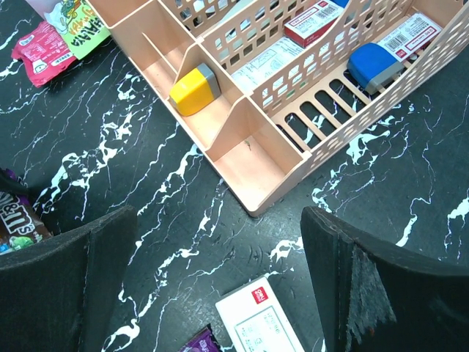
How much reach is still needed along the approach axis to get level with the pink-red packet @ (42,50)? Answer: 32.1 cm.
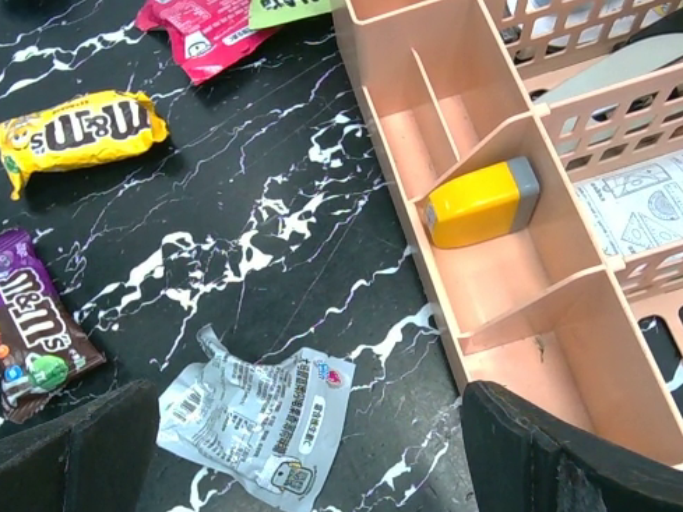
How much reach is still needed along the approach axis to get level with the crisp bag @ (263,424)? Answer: 6.0 cm.
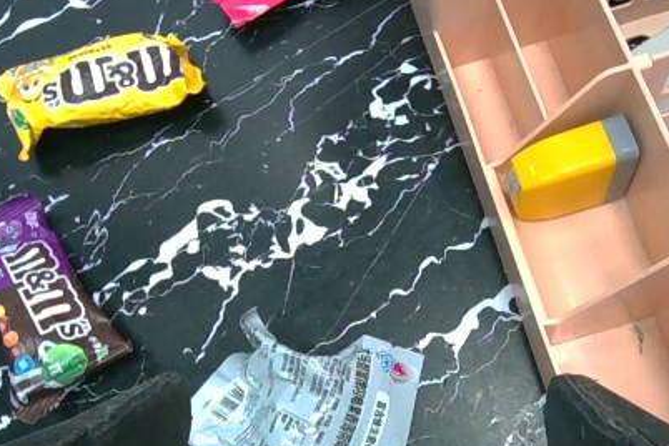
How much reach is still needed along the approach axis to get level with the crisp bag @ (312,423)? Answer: 6.5 cm.
